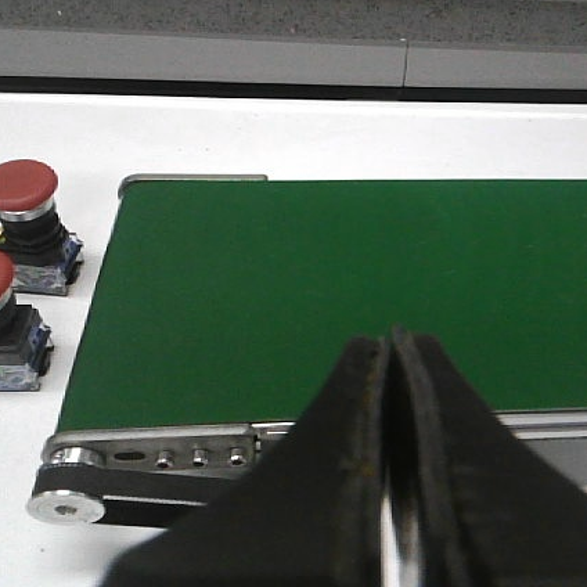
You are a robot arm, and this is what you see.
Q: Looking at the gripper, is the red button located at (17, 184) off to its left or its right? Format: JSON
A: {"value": "left"}
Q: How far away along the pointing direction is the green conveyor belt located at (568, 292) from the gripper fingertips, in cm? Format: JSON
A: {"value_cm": 21.1}
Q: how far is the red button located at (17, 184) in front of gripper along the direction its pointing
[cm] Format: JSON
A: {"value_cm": 24.9}
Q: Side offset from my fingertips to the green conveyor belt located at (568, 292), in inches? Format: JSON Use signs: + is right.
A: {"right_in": 3.7}
